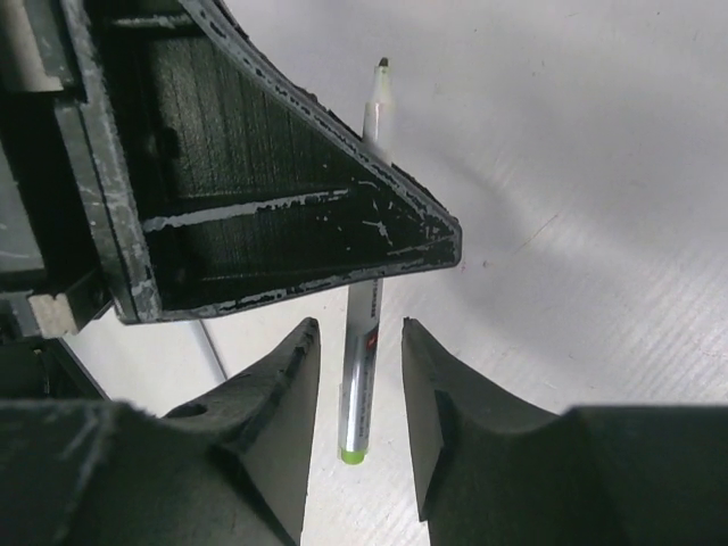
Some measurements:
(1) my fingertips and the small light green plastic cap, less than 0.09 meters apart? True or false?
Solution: True.
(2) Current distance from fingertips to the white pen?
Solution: I'd put it at 0.023 meters.
